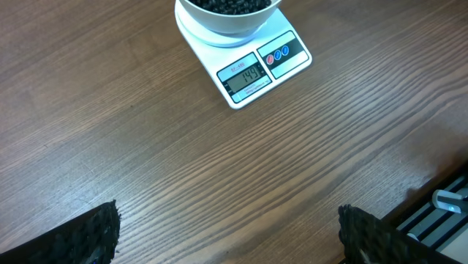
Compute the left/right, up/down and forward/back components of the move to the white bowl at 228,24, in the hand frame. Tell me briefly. 0.3 inches to the left, 2.5 inches up and 9.9 inches forward.
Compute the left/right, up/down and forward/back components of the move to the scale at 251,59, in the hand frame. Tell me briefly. 1.0 inches to the right, 0.5 inches up and 11.6 inches forward.
